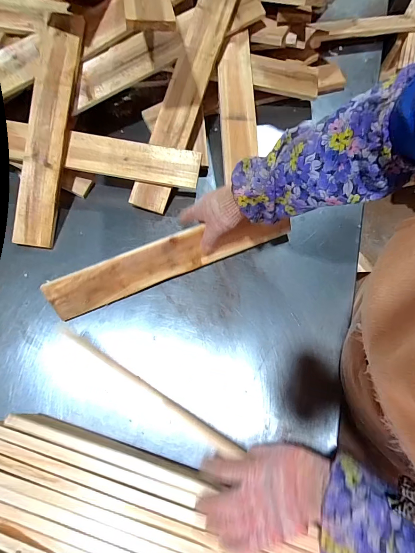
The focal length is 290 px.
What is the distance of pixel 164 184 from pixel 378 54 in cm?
73.6

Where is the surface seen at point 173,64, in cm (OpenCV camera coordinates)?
(-7.6, -47.6, 64.6)

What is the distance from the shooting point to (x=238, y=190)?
45.2 cm

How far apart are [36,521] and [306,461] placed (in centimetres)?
35.1

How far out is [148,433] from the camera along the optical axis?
0.475 m

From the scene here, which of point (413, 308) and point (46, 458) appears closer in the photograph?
point (413, 308)

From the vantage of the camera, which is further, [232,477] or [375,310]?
[232,477]

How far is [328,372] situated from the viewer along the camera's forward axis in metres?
0.515

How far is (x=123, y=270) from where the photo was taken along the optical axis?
1.734ft

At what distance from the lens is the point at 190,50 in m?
0.631

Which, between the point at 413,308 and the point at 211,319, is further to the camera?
the point at 211,319

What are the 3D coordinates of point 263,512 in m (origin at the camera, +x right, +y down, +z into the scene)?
(0.067, 0.283, 0.345)

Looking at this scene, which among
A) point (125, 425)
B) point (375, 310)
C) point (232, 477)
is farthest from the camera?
point (125, 425)

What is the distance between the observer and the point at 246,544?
1.099 feet

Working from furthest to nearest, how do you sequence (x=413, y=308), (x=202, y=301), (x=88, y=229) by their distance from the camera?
(x=88, y=229)
(x=202, y=301)
(x=413, y=308)

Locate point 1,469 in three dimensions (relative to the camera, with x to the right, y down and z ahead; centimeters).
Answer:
(-27.7, 25.9, 38.6)

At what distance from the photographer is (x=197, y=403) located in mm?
500

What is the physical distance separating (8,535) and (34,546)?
36 mm

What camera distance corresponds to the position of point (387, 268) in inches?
9.77

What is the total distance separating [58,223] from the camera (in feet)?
2.032

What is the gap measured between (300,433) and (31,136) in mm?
751

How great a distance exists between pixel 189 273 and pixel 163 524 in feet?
1.277

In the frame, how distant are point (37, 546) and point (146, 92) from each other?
0.925 m
